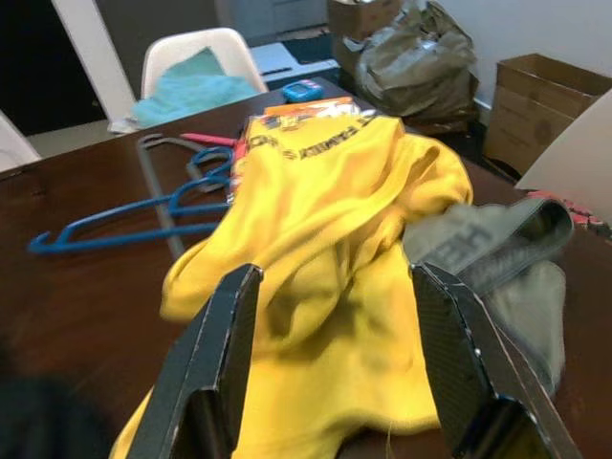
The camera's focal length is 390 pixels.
<question>If I'm looking through this camera, how far away is the point at (469,224)? I need it in mm.</question>
<answer>289</answer>
<question>The point at (474,354) is it farther from camera than the yellow shirt at (335,250)? (Y/N)</question>
<answer>N</answer>
<question>Taking depth into account, what's the distance between the yellow shirt at (335,250) and the point at (35,344)? I need it in mm.</question>
<answer>275</answer>
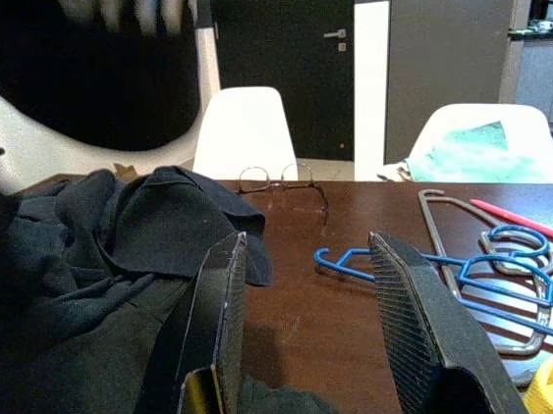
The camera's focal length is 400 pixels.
<question>If I'm looking through this camera, how far away is the point at (431,169)? I need it in mm.</question>
<answer>861</answer>
<question>The point at (497,321) is it farther from camera than the point at (444,178)? (Y/N)</question>
<answer>N</answer>
<question>Taking depth into account, what's the distance between the point at (426,215) and the point at (300,258)? I need it in mm.</question>
<answer>202</answer>
